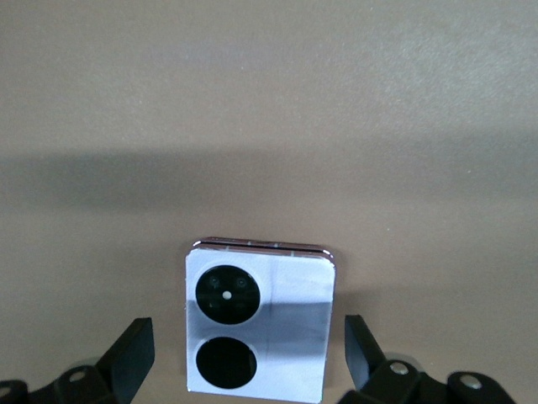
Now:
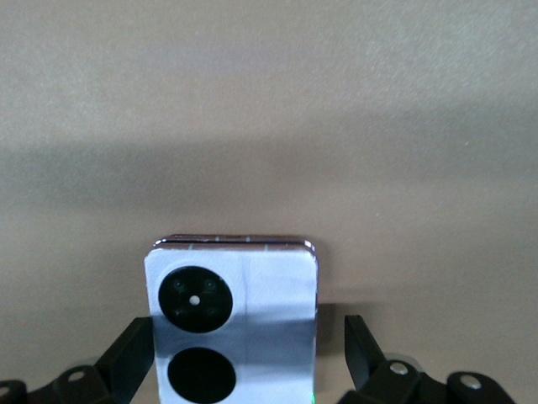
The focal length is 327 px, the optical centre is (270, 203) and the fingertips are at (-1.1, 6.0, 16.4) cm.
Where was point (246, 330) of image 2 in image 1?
[269, 324]
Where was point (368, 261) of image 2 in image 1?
[378, 269]
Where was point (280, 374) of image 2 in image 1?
[296, 366]
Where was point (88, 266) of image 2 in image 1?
[132, 261]
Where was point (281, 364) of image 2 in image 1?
[297, 356]
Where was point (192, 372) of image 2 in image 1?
[218, 359]
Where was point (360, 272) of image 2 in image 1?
[371, 279]
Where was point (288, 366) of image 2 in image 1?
[304, 358]
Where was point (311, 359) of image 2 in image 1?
[323, 353]
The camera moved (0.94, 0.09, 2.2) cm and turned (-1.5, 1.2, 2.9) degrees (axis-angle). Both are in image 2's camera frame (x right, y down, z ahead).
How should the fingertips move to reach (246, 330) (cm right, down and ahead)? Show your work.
Same point in image 1: (269, 324)
Lens distortion: small
Corrected for the turn = (269, 324) rotated by (1.5, -1.2, -2.9) degrees = (268, 314)
Shift in x = 268 - 246 = 22 px
Pixels from centre = 268 - 270 = -2 px
Depth = (focal length * move right - pixels from centre * move ahead) / shift = (327 * 0.94 - (-2) * 2.2) / 22 = (307.38 - (-4.4)) / 22 = 311.78 / 22 = 14.2 cm
Right of the camera = (x - centre x) * depth / focal length = (246 - 270) * 14.2 / 327 = -1.0 cm
Down from the camera = (y - centre y) * depth / focal length = (330 - 203) * 14.2 / 327 = 5.5 cm
From the fingertips = (right, down, depth) - fingertips = (-1.0, 5.5, 14.2) - (-1.1, 6.0, 16.4) = (0.1, -0.5, -2.2) cm
Is that point where the fingertips would close? yes
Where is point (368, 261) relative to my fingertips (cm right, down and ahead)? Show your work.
Same point in image 1: (378, 269)
Lens distortion: small
Corrected for the turn = (378, 269) rotated by (1.5, -1.2, -2.9) degrees = (373, 254)
Shift in y = 254 - 261 = -7 px, too small to triangulate
Depth by eye: about 14.9 cm
Right of the camera = (x - centre x) * depth / focal length = (368 - 270) * 14.9 / 327 = 4.5 cm
Down from the camera = (y - centre y) * depth / focal length = (261 - 203) * 14.9 / 327 = 2.6 cm
From the fingertips = (right, down, depth) - fingertips = (4.5, 2.6, 14.9) - (-1.1, 6.0, 16.4) = (5.6, -3.4, -1.5) cm
Is that point where the fingertips would close? no
